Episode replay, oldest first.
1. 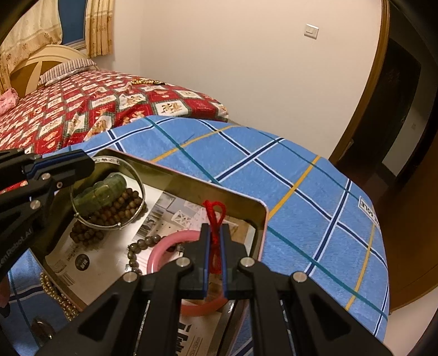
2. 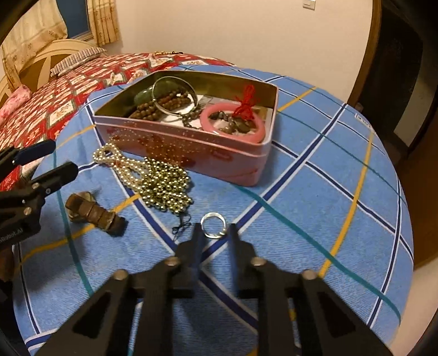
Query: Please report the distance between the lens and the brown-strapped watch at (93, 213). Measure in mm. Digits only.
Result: 110
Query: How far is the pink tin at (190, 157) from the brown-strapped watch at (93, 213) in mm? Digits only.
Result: 97
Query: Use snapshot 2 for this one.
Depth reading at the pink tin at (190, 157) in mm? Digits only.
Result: 144
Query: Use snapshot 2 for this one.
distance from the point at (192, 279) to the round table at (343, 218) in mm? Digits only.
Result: 145
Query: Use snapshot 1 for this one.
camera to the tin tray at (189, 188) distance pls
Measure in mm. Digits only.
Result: 168
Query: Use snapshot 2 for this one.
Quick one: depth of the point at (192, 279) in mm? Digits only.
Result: 68
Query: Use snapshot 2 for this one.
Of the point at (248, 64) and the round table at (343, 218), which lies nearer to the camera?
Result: round table at (343, 218)
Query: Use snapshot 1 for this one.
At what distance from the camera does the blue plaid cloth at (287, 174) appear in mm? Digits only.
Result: 240
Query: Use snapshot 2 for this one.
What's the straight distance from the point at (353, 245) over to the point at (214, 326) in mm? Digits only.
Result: 134
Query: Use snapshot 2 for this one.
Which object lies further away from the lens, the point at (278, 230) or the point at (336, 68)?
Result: point at (336, 68)
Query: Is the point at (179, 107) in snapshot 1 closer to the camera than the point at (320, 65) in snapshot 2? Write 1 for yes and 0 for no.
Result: 1
